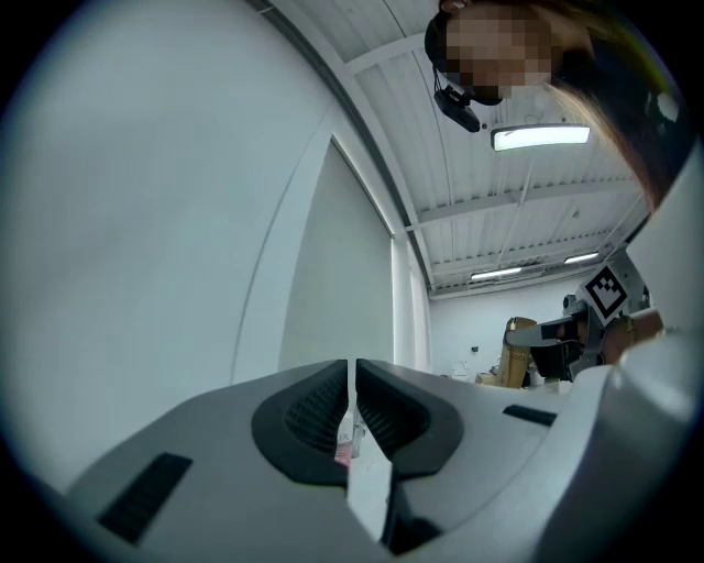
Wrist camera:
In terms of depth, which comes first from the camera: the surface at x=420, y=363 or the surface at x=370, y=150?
the surface at x=370, y=150
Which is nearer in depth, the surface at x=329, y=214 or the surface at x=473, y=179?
the surface at x=329, y=214
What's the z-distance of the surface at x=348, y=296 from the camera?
1.01 m
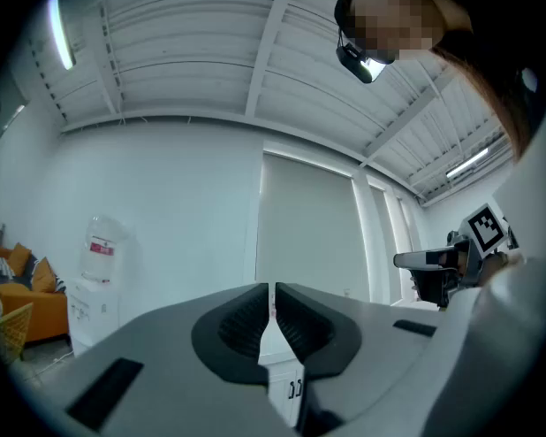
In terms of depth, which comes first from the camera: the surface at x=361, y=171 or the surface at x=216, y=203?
the surface at x=216, y=203
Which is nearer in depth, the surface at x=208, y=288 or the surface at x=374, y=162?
the surface at x=208, y=288
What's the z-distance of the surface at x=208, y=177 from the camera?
1.19 m
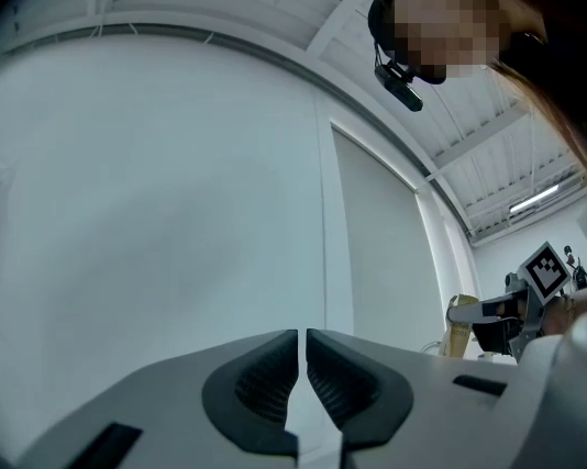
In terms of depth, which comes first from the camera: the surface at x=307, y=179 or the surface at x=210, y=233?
the surface at x=210, y=233
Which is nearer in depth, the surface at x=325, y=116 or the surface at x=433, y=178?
the surface at x=325, y=116
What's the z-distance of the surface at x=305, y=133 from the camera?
0.68 m
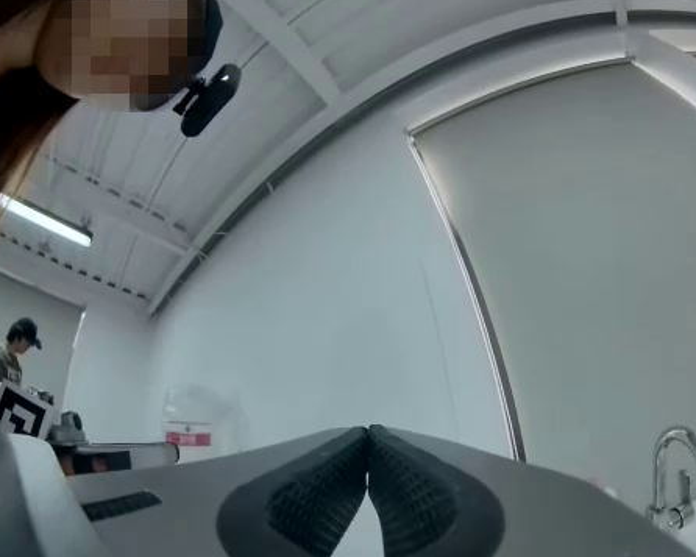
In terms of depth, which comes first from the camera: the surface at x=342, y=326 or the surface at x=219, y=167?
the surface at x=342, y=326
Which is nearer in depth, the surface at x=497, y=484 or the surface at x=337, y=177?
the surface at x=497, y=484
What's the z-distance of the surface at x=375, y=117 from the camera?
1.32 m
